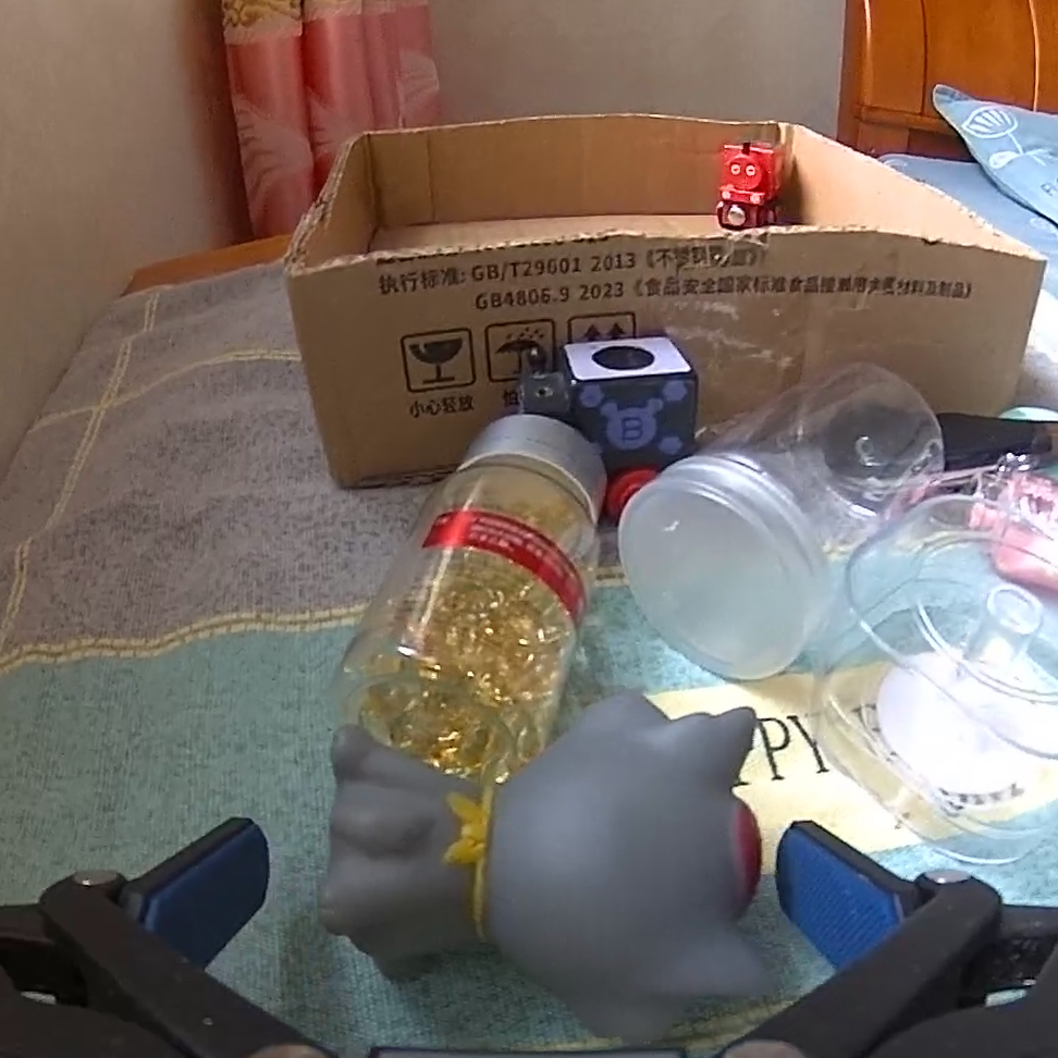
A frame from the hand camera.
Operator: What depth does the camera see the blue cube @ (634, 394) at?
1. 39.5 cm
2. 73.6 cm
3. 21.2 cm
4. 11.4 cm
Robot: 3.
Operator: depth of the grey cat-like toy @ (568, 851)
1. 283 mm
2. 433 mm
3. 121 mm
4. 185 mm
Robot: 3.
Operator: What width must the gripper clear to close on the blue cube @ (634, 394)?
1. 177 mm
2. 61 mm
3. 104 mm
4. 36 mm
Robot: 4.
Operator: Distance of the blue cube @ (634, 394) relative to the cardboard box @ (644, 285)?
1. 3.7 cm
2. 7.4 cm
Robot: 1.
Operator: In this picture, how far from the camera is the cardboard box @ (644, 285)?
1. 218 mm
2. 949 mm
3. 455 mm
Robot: 1.
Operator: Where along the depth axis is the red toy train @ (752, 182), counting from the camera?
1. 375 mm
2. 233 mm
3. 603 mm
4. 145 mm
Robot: 1.
